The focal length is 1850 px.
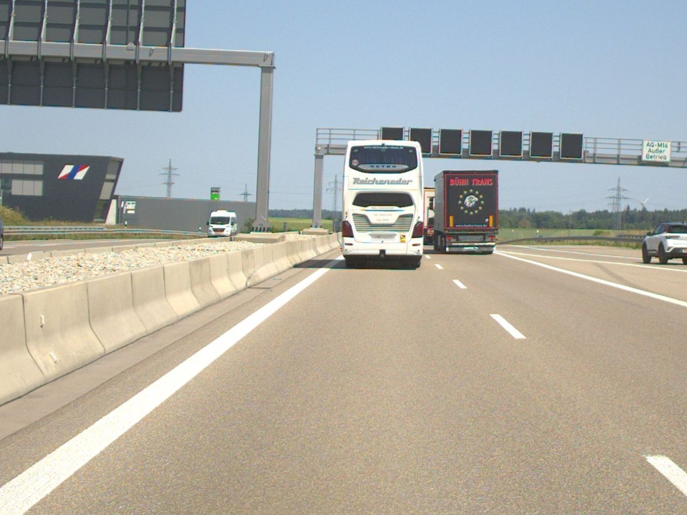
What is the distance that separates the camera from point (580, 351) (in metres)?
22.1

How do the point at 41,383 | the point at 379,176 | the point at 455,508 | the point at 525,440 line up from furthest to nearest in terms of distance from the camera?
the point at 379,176 → the point at 41,383 → the point at 525,440 → the point at 455,508

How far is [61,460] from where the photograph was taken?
11.7 m

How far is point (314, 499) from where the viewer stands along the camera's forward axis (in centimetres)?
1021

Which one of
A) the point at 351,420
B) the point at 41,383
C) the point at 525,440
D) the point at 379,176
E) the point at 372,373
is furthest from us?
the point at 379,176

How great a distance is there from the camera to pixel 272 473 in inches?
443

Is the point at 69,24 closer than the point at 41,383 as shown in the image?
No

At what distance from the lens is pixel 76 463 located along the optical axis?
1166cm

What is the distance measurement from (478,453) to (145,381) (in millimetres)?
5977

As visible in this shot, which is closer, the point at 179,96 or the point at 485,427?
the point at 485,427

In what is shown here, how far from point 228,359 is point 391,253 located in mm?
35919

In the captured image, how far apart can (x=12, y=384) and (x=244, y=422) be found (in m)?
2.08

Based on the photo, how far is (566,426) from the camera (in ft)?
46.3

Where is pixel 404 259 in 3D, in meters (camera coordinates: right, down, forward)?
(1.85, 0.08, 56.20)

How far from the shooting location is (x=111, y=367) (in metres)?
19.1

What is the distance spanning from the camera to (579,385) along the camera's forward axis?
692 inches

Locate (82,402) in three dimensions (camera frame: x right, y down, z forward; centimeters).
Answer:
(-217, 120, 1542)

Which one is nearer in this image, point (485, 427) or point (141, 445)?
point (141, 445)

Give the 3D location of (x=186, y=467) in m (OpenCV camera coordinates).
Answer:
(-0.97, 1.29, 11.49)

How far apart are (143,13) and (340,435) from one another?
177 feet

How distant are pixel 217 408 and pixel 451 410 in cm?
192

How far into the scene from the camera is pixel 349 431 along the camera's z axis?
44.6 ft

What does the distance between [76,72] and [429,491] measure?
56.6m
